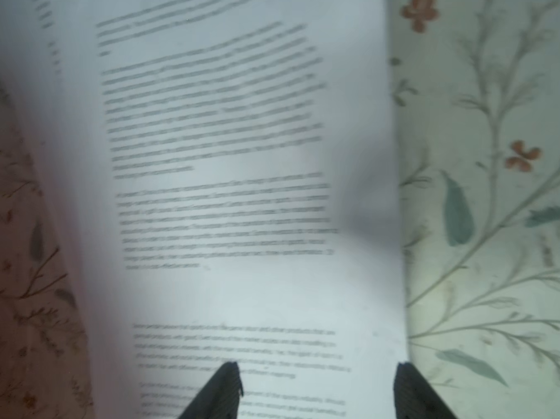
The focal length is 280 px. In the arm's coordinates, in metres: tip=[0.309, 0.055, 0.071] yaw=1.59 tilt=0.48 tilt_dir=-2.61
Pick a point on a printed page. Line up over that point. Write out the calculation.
Printed page: pixel (235, 148)
Where the gripper would land: (343, 309)
Gap right in the image ≈ -0.061 m
Gap up in the image ≈ 0.084 m
Image right, in the arm's axes = (cos(yaw), sin(yaw)) = (cos(1.59), sin(1.59)) = (-0.019, 1.000)
Image up, in the arm's axes = (-sin(yaw), cos(yaw)) = (-1.000, -0.019)
Move = gap right * image right + gap up * image up = -0.061 * (-0.019, 1.000) + 0.084 * (-1.000, -0.019) = (-0.083, -0.063) m
New position = tip + move = (0.309, 0.055) + (-0.083, -0.063) = (0.226, -0.008) m
Length of the move = sqrt((-0.083)^2 + (-0.063)^2) = 0.104 m
Lined up to begin with (within 0.02 m)? 0.104 >= 0.02, so no
